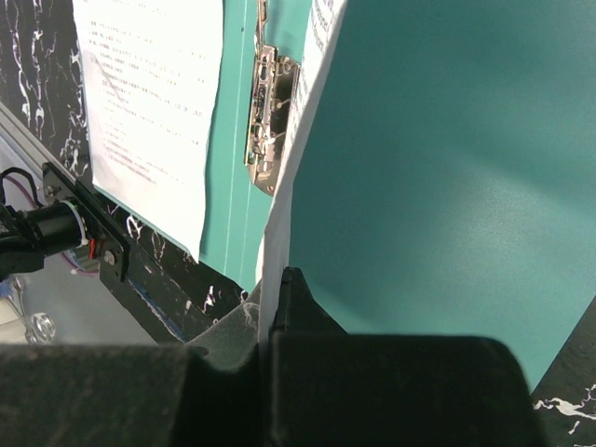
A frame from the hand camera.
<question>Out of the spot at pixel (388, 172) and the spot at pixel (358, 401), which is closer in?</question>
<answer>the spot at pixel (358, 401)</answer>
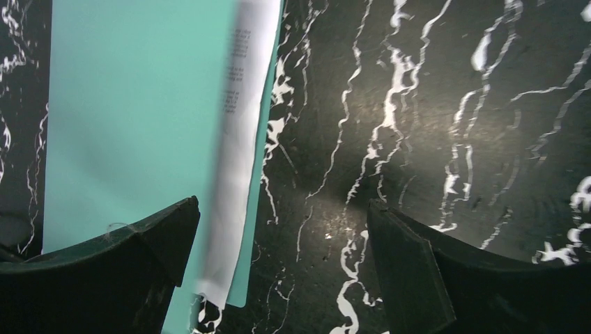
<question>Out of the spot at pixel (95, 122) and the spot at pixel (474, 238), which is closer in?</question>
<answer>the spot at pixel (474, 238)</answer>
